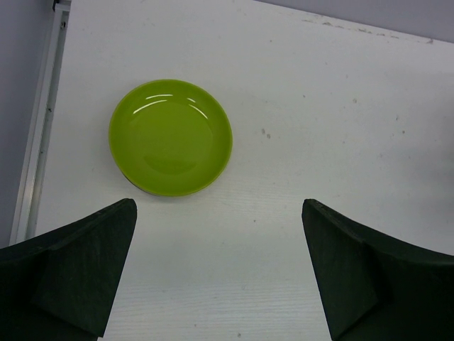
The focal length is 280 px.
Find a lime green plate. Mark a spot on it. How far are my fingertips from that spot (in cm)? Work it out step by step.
Where the fingertips would meet: pixel (217, 204), depth: about 14.9 cm
Lime green plate: pixel (171, 131), depth: about 37.8 cm
Forward = object depth - fingertip depth = 37.8 - 14.9 = 22.9 cm
Right of the fingertips: about -7.3 cm
Down from the fingertips: about -7.4 cm
Distance = sqrt(forward^2 + right^2 + down^2) = sqrt(22.9^2 + (-7.3)^2 + (-7.4)^2) = 25.1 cm
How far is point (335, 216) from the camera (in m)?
0.113
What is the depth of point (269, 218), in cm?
40.4
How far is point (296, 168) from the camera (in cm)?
42.8
